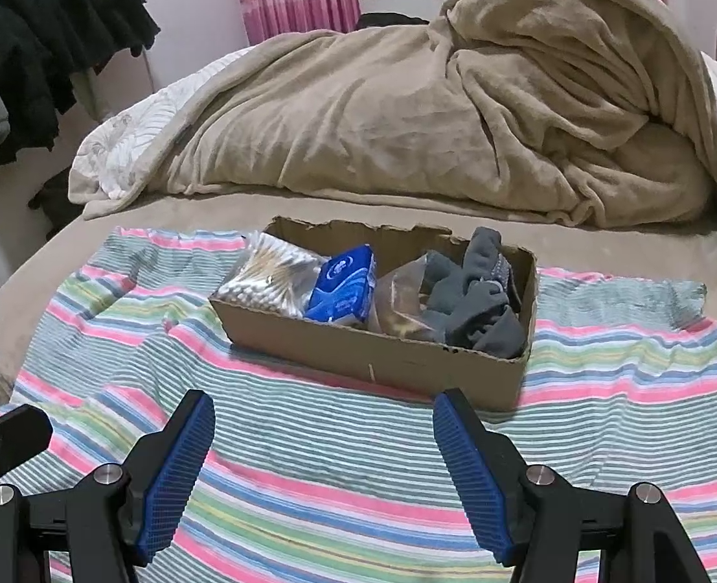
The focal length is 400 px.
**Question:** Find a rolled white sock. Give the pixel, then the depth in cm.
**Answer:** not visible

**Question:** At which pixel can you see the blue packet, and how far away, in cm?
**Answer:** [343, 292], 30 centimetres

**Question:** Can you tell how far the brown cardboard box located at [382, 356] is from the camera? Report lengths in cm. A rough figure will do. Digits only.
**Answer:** 28

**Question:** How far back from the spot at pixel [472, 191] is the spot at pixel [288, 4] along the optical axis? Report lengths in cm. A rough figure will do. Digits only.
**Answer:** 181

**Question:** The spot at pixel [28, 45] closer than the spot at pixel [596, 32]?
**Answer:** no

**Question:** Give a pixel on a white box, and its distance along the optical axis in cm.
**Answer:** white box not found

